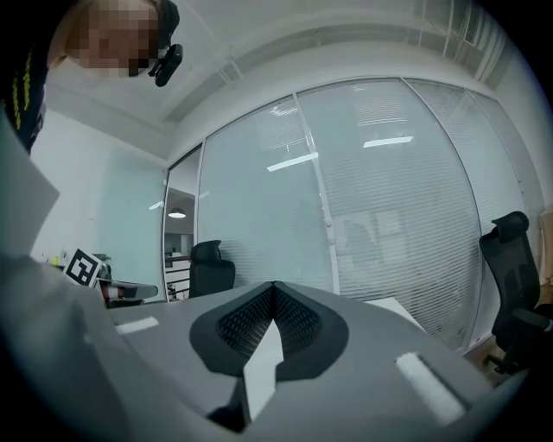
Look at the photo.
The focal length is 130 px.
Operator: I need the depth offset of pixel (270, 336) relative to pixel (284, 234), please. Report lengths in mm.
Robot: -406
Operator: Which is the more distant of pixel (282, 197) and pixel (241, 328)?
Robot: pixel (282, 197)
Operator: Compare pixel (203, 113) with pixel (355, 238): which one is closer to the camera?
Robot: pixel (355, 238)
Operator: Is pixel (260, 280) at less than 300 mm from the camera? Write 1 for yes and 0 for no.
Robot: 0
